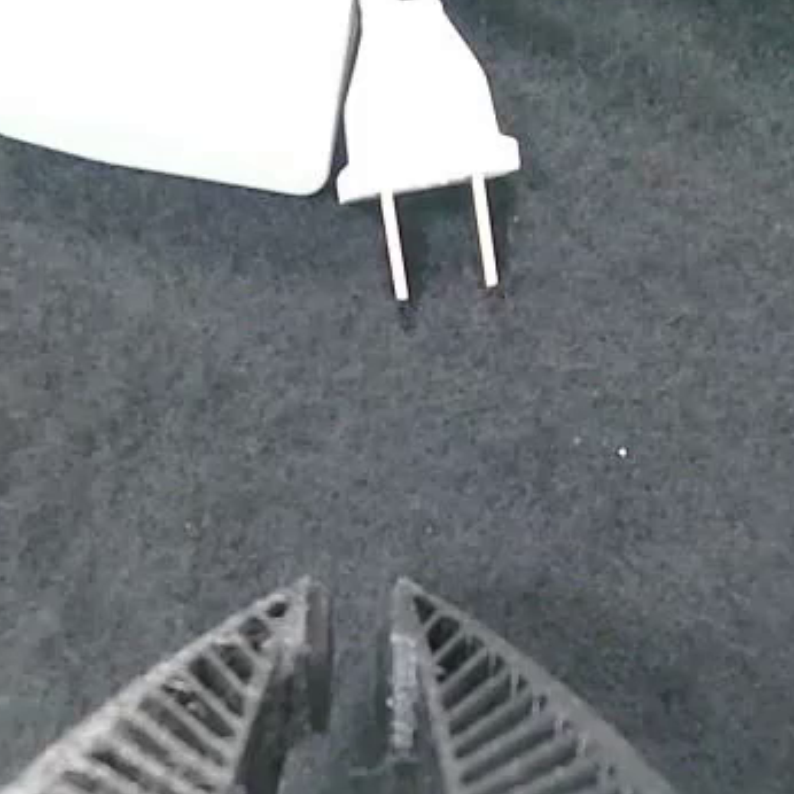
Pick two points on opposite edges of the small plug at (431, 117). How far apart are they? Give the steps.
Real span ≈ 2.0 cm
Edge pixels: (345, 109), (495, 123)
Span in pixels = √((495 - 345)² + (123 - 109)²) = 151 px
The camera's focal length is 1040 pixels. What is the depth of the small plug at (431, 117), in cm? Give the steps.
Depth = focal length × real span / span in pixels = 1040 × 2.0 / 151 = 13.8 cm
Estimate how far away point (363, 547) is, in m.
0.143
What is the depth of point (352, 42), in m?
0.139
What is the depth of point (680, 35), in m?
0.153
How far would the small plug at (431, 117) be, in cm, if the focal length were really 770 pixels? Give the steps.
Depth = focal length × real span / span in pixels = 770 × 2.0 / 151 = 10.2 cm
